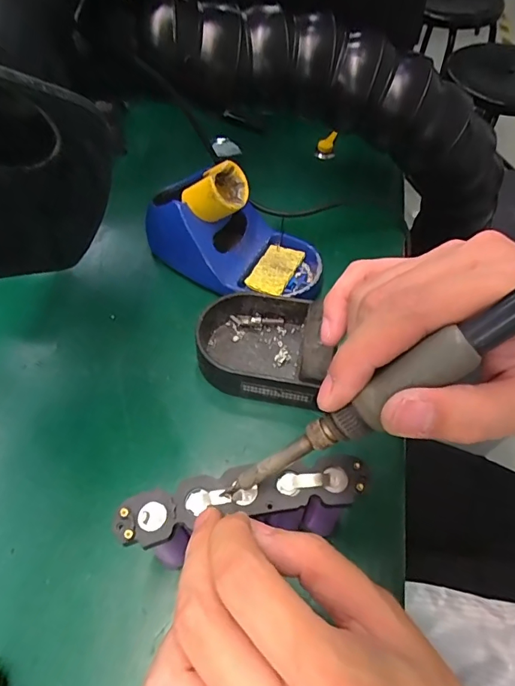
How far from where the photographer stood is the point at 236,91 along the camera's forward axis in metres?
0.35

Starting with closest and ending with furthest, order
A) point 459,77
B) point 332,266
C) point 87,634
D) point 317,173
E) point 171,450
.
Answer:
point 87,634 → point 171,450 → point 332,266 → point 317,173 → point 459,77

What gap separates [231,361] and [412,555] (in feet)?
0.77

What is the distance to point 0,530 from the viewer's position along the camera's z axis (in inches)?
10.77

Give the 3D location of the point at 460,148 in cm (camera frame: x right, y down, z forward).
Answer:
(18.0, -17.2, 40.1)

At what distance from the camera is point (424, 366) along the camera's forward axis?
0.16 m

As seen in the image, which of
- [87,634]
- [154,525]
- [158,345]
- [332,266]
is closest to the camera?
[154,525]

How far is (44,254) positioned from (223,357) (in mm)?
140

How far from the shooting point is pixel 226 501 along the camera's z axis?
0.21 metres

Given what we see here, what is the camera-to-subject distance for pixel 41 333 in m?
0.35

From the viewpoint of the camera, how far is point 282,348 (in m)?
0.34

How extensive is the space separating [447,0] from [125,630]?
2.17 metres

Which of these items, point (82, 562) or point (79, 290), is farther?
point (79, 290)

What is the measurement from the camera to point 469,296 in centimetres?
15.5

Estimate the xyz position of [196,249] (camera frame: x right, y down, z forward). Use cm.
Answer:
(-4.8, -7.4, 35.5)

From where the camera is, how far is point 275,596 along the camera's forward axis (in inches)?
5.58

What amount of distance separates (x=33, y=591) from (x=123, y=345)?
171mm

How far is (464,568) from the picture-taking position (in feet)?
1.21

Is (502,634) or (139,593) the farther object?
(502,634)

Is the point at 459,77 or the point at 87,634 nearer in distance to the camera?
the point at 87,634

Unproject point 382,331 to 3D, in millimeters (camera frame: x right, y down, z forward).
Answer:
(44, -4, 159)

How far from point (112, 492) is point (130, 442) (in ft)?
0.11

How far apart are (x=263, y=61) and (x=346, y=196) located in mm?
178
